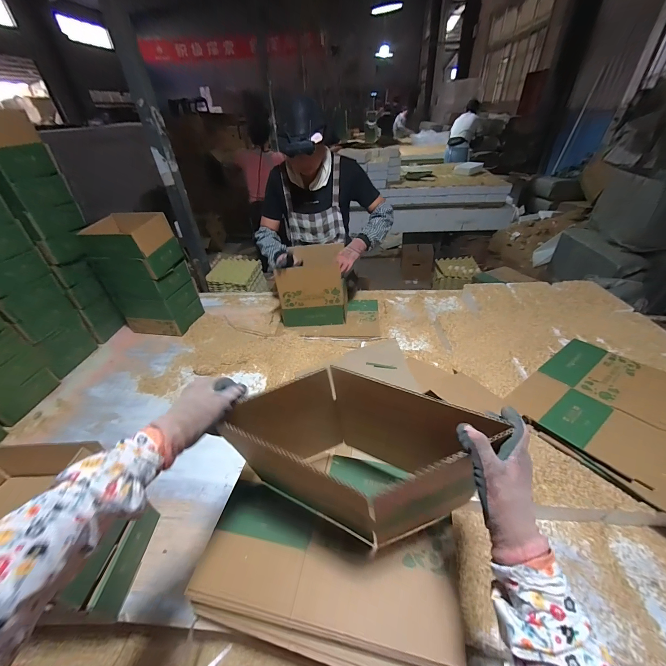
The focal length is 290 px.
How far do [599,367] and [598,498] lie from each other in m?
0.389

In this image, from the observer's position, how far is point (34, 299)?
3.166ft

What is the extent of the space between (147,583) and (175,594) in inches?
2.61

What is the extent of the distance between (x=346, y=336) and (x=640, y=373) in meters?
0.888

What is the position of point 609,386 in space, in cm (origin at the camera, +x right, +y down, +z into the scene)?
(74.8, 14.4, 79.2)

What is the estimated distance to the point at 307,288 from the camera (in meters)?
1.110

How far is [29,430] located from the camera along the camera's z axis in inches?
34.68

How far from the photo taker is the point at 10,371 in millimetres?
893

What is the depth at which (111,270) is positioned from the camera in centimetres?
111.3

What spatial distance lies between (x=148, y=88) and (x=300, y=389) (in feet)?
5.851

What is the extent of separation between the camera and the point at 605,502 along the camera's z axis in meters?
0.612

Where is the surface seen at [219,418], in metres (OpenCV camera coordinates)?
(-0.145, 0.110, 0.376)

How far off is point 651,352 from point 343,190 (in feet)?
4.040

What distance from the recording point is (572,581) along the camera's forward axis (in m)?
0.577

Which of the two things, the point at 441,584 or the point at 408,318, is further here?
the point at 408,318

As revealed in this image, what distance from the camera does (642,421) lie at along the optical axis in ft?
2.339

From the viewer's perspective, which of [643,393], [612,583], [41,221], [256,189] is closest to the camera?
[612,583]

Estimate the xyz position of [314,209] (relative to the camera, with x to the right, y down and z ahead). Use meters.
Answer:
(-0.072, -0.492, 1.168)

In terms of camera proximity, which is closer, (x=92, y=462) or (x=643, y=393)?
(x=92, y=462)

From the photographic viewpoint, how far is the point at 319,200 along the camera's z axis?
1.165 meters

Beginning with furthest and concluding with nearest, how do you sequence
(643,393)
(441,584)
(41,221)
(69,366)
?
(69,366) → (41,221) → (643,393) → (441,584)

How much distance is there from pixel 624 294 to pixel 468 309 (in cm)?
134.5

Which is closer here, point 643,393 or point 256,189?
point 643,393
